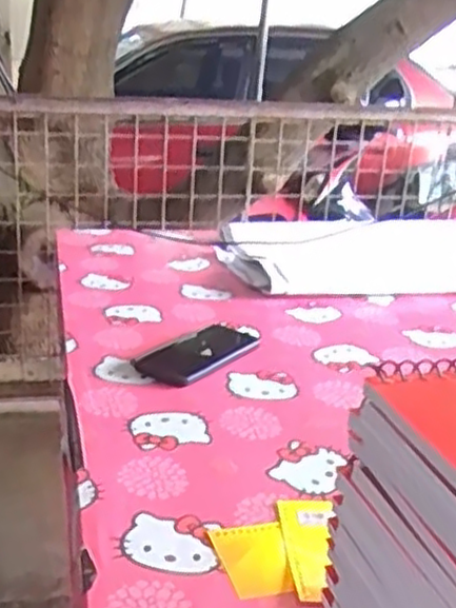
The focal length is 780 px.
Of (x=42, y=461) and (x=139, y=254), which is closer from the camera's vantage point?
(x=139, y=254)

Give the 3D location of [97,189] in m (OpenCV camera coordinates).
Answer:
(-0.267, -0.233, 1.589)

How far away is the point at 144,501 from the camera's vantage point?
0.646 m

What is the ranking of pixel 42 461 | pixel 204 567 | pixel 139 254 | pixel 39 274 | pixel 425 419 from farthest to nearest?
pixel 39 274 → pixel 42 461 → pixel 139 254 → pixel 204 567 → pixel 425 419

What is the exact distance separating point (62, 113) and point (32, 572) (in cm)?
99.0

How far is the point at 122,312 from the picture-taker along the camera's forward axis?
1.058 meters

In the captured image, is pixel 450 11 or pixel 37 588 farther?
pixel 450 11

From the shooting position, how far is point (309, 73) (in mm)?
2583

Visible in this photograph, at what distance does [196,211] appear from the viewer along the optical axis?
1.550m

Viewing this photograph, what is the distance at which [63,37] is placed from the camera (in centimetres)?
264.5

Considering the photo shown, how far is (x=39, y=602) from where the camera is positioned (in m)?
1.681

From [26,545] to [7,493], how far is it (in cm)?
14.7

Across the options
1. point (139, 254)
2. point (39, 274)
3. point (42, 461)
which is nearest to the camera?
point (139, 254)

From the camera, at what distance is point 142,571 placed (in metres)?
0.562

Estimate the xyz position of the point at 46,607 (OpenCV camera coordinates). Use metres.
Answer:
(-0.401, 0.672, 1.666)

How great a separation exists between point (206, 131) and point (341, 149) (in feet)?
0.957

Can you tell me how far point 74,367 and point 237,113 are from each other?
2.580 feet

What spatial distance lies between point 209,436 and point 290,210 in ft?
3.067

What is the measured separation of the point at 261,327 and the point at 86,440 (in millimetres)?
373

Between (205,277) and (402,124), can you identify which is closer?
(205,277)

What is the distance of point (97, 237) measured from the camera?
145.6 centimetres

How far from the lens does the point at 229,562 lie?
0.583m

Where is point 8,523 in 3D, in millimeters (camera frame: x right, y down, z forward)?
(-472, 472, 1627)
